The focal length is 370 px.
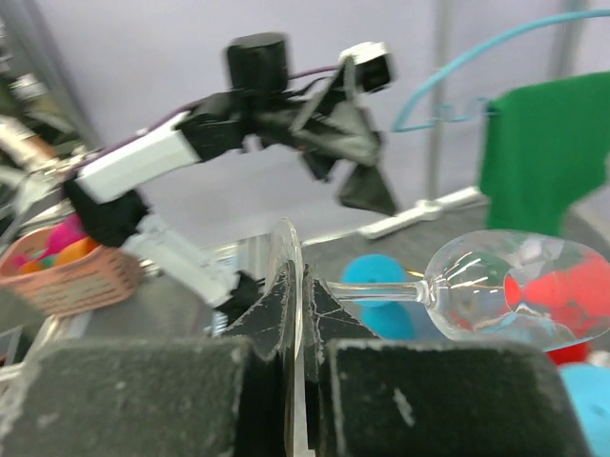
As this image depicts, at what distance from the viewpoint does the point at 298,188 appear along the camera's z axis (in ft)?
3.03

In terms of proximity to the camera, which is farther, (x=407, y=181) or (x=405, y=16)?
(x=407, y=181)

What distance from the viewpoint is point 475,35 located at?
742 millimetres

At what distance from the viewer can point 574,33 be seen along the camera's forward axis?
0.74 metres

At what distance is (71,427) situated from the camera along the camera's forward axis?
0.03m

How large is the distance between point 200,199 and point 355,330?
884 mm

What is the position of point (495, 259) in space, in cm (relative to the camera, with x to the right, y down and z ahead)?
(9.5, 1.5, 18.4)

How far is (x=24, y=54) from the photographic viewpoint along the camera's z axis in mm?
666

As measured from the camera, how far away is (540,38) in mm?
758

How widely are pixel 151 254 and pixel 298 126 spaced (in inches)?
14.64

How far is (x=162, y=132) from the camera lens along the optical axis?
1.450ft

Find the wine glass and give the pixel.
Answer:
[515, 286]

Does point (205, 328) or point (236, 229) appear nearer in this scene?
point (205, 328)

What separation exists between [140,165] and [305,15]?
1.446ft

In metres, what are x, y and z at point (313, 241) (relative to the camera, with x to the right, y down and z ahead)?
(0.022, 0.030, 0.976)

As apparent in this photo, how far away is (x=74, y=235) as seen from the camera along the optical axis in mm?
859

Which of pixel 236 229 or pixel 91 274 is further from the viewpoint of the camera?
pixel 236 229

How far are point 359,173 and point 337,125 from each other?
3.81 inches
